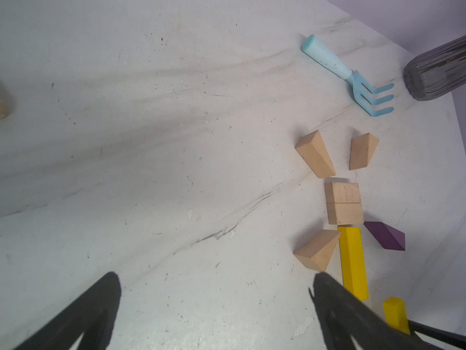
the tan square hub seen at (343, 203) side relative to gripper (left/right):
right
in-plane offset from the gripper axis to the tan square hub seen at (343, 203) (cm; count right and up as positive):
(18.7, -8.4)
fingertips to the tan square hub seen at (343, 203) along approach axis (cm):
18.0
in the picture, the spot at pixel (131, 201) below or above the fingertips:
above
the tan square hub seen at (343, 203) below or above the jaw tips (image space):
above
